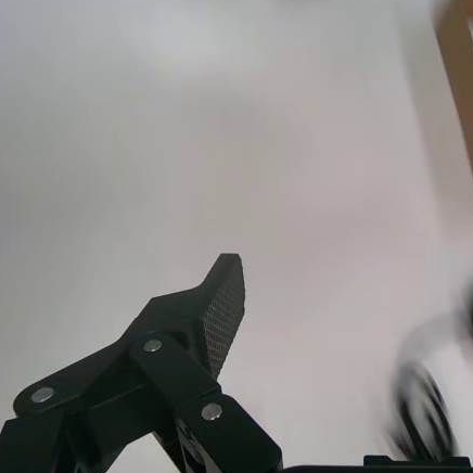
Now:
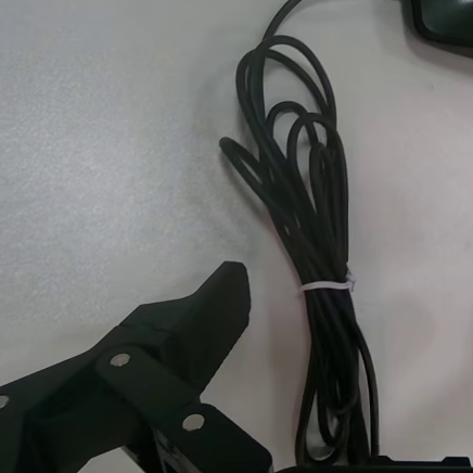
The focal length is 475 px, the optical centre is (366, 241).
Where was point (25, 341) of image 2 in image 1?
out of view
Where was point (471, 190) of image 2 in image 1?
out of view
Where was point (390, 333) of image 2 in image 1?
out of view
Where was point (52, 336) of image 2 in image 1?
out of view
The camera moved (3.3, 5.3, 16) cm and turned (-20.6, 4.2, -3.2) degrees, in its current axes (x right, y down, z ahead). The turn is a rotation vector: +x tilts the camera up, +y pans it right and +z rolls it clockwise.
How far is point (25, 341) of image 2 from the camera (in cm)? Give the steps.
Same point in image 1: out of view, so can't triangulate
Depth ≈ 15.0 cm
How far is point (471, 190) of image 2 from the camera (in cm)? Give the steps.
Same point in image 1: out of view, so can't triangulate
Depth ≈ 20.3 cm
